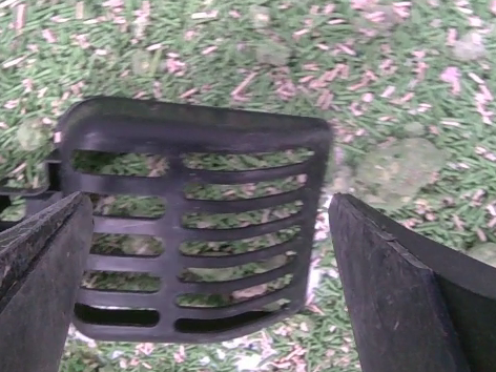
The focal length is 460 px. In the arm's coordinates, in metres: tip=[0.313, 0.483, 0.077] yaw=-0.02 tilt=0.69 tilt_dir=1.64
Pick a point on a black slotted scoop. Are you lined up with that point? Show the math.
Black slotted scoop: at (189, 308)
Going straight down, the gripper lands at: (218, 182)
Offset right in the picture: about -0.011 m
Offset up in the picture: about -0.053 m
Picture right, in the arm's axes = (cos(yaw), sin(yaw)) = (cos(-0.02), sin(-0.02)) = (1.000, -0.020)
Picture up, in the arm's axes = (-sin(yaw), cos(yaw)) = (0.020, 1.000)
Move = offset right * picture right + offset up * picture up = -0.011 * (1.000, -0.020) + (-0.053) * (0.020, 1.000) = (-0.012, -0.053) m
Goal = tip + move = (0.313, 0.483) + (-0.012, -0.053) = (0.301, 0.430) m
Distance to move = sqrt((-0.012)^2 + (-0.053)^2) = 0.054 m
Lined up (within 0.02 m)? 0.054 >= 0.02, so no
